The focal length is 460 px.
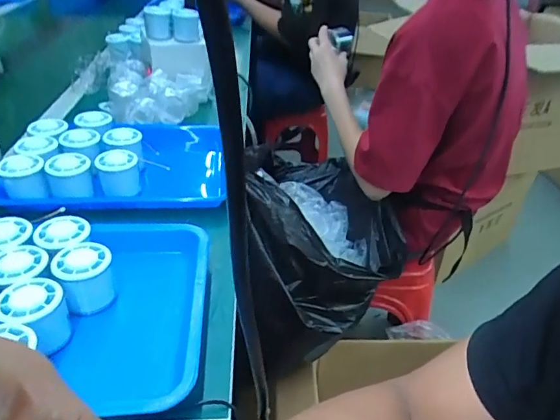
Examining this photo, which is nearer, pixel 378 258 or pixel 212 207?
pixel 212 207

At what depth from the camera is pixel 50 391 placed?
14.0cm

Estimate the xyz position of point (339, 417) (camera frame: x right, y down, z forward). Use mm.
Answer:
(38, 132, 290)

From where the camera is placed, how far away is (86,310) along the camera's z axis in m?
0.514

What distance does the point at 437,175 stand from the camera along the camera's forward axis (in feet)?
2.744

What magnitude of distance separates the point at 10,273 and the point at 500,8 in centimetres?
81.4

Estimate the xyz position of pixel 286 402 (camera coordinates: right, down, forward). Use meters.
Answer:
(0.014, 0.385, 0.922)

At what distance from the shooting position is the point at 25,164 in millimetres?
656

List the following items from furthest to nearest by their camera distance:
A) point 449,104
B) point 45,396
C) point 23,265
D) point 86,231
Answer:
point 449,104 > point 86,231 > point 23,265 > point 45,396

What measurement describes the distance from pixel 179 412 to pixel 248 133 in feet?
2.039

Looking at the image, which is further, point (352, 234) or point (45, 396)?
point (352, 234)

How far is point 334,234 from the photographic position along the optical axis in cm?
96.5

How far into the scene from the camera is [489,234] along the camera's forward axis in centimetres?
169.5

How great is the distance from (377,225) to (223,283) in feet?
1.310

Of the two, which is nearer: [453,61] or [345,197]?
[453,61]

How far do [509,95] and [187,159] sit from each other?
2.004 ft

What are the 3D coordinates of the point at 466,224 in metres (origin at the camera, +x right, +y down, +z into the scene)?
(0.397, 0.031, 0.949)

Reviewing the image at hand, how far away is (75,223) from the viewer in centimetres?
54.9

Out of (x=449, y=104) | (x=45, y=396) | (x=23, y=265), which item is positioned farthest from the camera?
(x=449, y=104)

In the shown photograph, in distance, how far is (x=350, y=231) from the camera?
996mm

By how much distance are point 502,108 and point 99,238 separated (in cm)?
68.5

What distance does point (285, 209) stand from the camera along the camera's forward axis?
75.9 centimetres

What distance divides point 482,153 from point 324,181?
380 millimetres
